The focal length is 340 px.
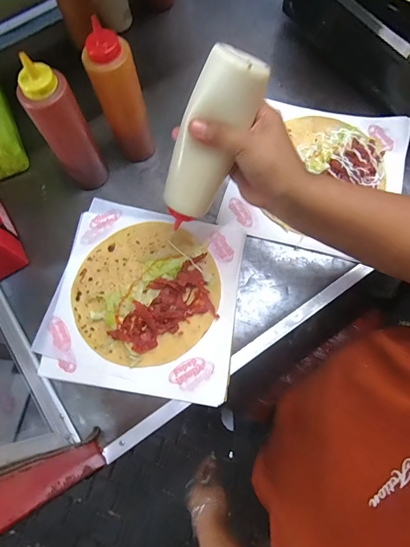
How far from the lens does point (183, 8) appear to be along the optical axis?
2.220 feet

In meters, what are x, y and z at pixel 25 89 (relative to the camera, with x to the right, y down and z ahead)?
(-0.203, -0.208, 0.383)

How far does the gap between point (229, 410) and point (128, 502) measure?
550 mm

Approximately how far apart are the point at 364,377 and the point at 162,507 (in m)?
1.348

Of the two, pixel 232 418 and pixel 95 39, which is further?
pixel 232 418

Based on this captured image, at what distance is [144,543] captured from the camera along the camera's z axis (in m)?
1.302

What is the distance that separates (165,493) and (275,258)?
1281 millimetres

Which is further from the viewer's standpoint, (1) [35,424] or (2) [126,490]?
(2) [126,490]

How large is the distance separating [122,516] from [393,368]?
1443 mm

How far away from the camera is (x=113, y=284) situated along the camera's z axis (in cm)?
49.2

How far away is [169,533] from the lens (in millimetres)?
1316

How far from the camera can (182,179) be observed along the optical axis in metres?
0.390

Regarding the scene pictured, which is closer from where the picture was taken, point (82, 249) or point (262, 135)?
point (262, 135)

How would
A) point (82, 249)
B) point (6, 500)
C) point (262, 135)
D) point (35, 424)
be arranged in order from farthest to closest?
point (82, 249)
point (35, 424)
point (262, 135)
point (6, 500)

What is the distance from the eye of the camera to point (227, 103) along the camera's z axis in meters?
0.330

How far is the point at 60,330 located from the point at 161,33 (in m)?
0.591

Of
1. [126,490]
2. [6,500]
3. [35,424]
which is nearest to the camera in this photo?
[6,500]

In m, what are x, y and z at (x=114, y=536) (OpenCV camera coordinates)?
(-0.359, 1.042, 1.302)

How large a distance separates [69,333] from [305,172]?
0.371m

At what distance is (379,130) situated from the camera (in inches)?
22.09

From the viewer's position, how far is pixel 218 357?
1.501 ft

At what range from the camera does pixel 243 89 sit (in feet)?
1.055

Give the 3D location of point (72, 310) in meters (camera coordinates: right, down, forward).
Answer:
(-0.191, 0.054, 0.483)
